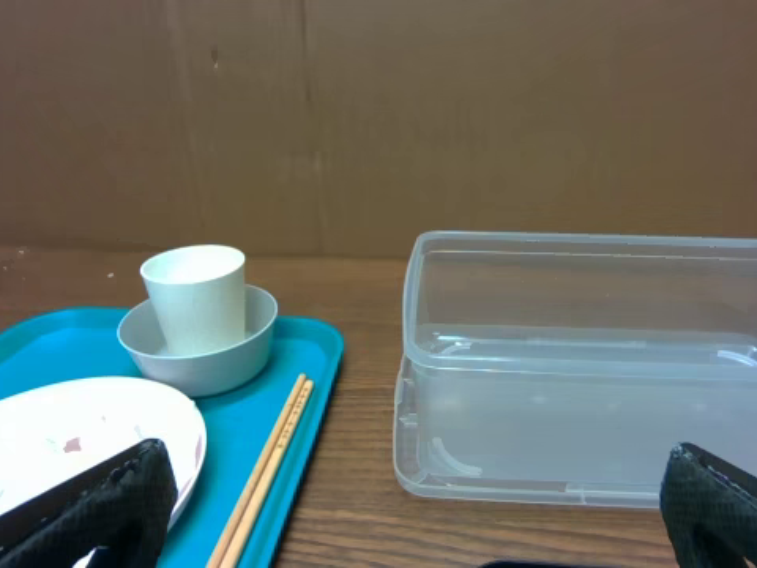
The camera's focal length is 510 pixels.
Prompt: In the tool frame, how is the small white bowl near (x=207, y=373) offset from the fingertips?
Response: The gripper should go 5.9 in left, 5.5 in down and 9.2 in forward.

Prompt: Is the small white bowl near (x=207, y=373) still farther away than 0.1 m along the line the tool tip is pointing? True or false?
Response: True.

